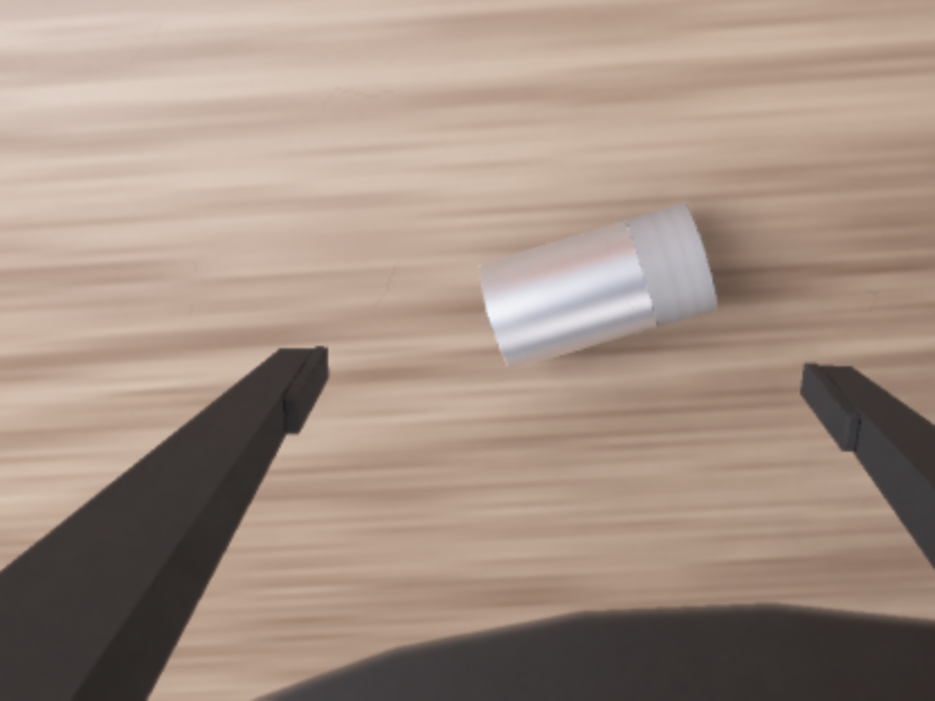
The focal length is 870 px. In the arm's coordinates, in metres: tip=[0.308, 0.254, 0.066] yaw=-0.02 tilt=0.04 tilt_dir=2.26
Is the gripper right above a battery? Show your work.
Battery: at (598, 286)
Where the gripper would land: (562, 311)
Gap right in the picture: about 0.007 m
Gap up in the picture: about 0.006 m
Picture right, in the arm's axes = (cos(yaw), sin(yaw)) = (cos(-0.02), sin(-0.02)) = (1.000, -0.020)
Picture up, in the arm's axes = (-sin(yaw), cos(yaw)) = (0.020, 1.000)
Move = gap right * picture right + gap up * picture up = 0.007 * (1.000, -0.020) + 0.006 * (0.020, 1.000) = (0.007, 0.006) m
New position = tip + move = (0.308, 0.254) + (0.007, 0.006) = (0.315, 0.260) m
Distance to move = sqrt(0.007^2 + 0.006^2) = 0.009 m
Lined up (within 0.02 m)? 0.009 < 0.02, so yes
